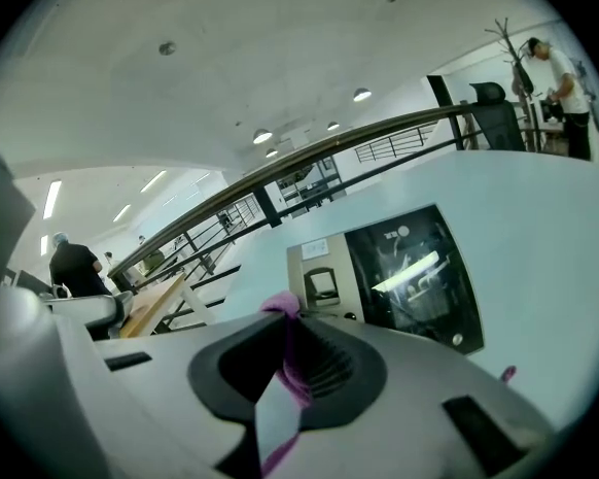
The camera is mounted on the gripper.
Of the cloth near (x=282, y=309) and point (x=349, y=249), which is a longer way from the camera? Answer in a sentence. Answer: I'd go with point (x=349, y=249).
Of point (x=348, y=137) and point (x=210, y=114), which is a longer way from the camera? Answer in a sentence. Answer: I'd go with point (x=210, y=114).
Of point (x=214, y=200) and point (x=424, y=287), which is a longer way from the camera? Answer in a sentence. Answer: I'd go with point (x=214, y=200).
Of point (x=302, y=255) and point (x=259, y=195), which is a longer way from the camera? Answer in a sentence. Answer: I'd go with point (x=259, y=195).
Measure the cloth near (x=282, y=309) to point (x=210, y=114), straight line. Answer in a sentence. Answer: I get 438.2 cm.
